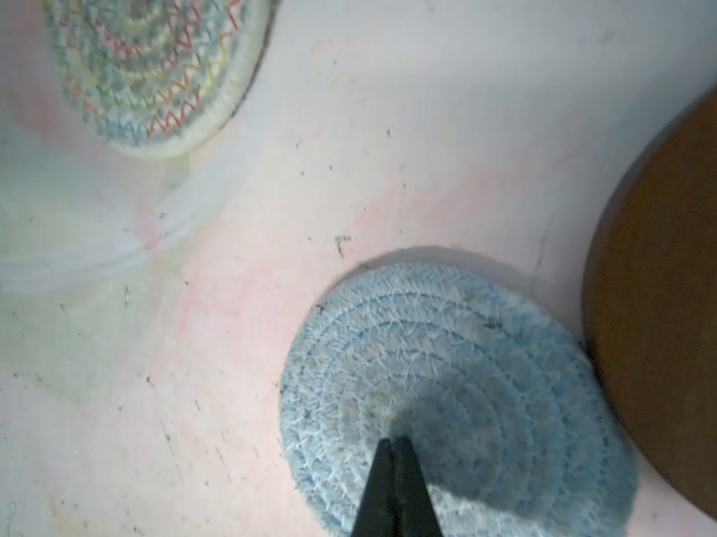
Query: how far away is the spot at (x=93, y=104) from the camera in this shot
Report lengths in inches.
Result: 5.2 in from the camera.
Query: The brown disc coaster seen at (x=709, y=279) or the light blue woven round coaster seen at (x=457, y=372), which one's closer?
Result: The brown disc coaster is nearer the lens.
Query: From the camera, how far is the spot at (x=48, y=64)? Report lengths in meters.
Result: 0.150 m from the camera.
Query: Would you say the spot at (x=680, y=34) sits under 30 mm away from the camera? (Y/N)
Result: N
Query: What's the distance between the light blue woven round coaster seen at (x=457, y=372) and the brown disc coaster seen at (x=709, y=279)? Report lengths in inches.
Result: Best guess: 2.4 in.
